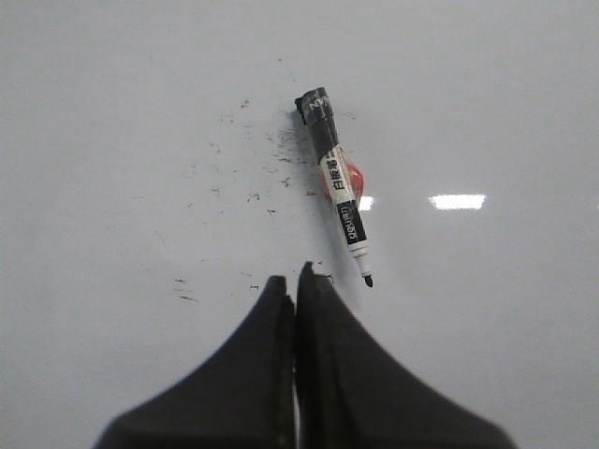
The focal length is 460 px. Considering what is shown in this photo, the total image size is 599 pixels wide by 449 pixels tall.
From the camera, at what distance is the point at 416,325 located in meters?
0.324

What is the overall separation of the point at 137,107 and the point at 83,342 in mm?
173

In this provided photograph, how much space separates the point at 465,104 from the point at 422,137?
3.9 cm

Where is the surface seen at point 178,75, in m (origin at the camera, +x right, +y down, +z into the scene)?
(-0.090, -0.095, 0.340)

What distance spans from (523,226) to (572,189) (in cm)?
4.4

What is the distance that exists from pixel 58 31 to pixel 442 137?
0.295 meters

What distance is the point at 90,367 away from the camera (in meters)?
0.324

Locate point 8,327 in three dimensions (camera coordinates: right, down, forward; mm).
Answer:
(-206, 88, 327)

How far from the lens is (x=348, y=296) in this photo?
0.325m

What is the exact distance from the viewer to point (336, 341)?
0.086 metres

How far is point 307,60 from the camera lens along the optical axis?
13.37 inches

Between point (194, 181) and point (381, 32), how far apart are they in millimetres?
176

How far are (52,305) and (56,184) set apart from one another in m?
0.086

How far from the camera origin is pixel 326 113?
12.18 inches

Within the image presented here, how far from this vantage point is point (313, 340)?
9.5 centimetres

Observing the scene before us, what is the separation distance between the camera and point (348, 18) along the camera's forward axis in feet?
1.118

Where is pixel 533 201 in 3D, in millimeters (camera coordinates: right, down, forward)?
(167, -2, 330)

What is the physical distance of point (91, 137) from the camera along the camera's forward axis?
0.339m

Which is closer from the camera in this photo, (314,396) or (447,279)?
(314,396)

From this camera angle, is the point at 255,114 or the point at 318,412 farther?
the point at 255,114
